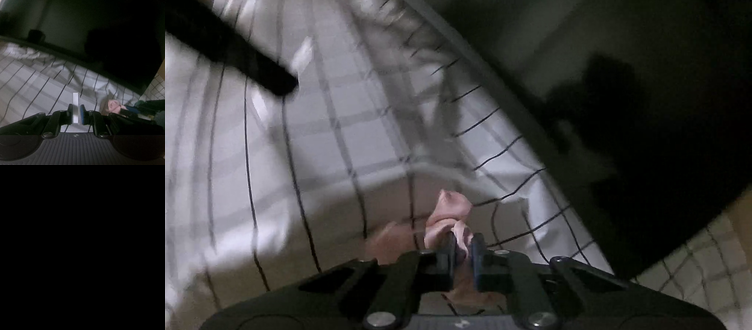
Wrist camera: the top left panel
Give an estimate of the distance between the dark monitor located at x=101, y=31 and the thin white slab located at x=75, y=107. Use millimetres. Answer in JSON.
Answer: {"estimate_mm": 207}
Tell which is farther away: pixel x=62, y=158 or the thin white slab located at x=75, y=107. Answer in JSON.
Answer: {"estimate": "thin white slab located at x=75, y=107"}
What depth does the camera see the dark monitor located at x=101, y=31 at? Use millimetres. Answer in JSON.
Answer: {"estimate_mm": 224}
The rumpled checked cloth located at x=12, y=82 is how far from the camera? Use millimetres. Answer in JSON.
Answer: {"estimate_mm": 188}
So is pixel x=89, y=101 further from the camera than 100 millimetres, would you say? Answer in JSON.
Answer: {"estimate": true}
